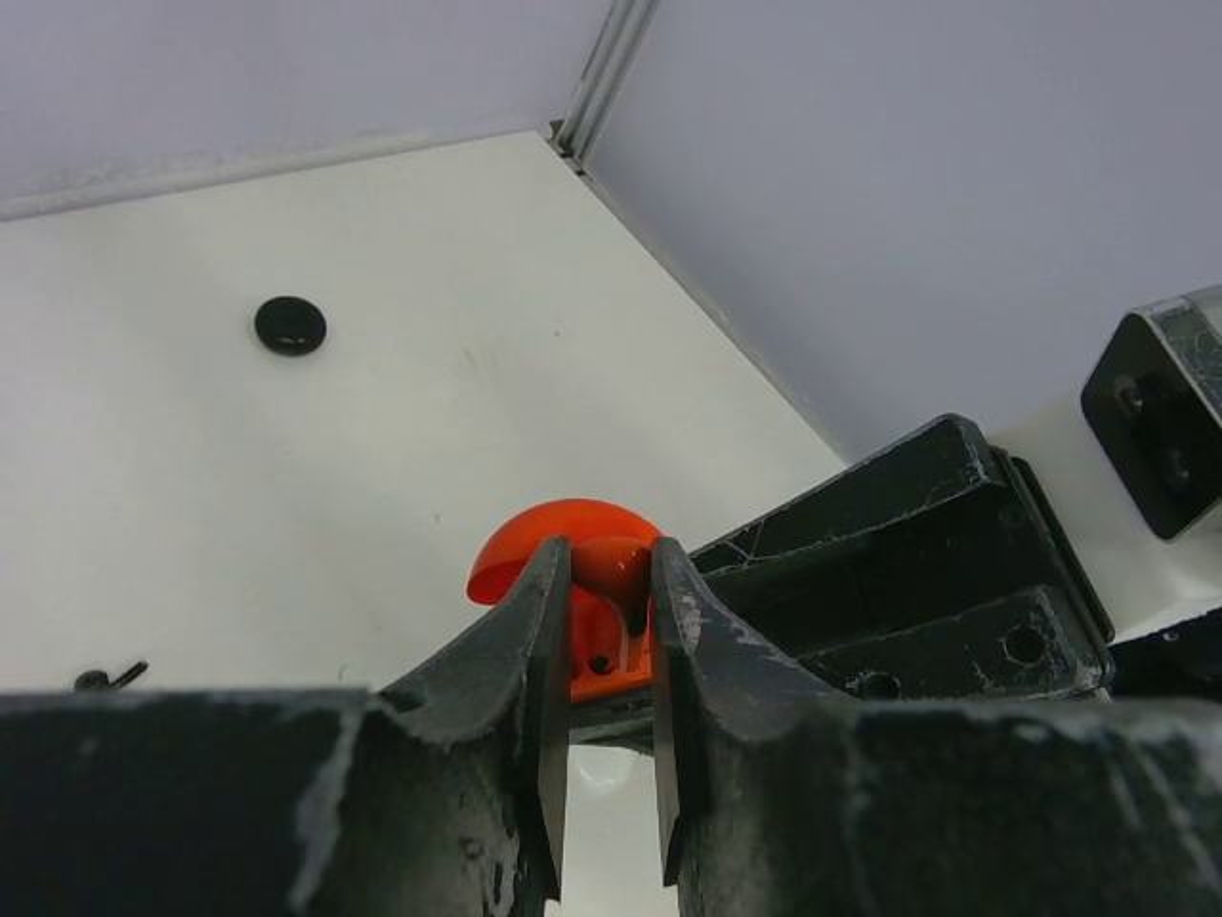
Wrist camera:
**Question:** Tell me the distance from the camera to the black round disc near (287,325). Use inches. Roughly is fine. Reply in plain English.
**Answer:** The black round disc near (287,325) sits about 21in away.

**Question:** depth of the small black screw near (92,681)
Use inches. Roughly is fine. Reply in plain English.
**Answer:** Its depth is about 15in.

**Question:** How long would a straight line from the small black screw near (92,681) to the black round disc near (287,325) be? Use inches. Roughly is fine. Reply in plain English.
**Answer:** Just about 10in.

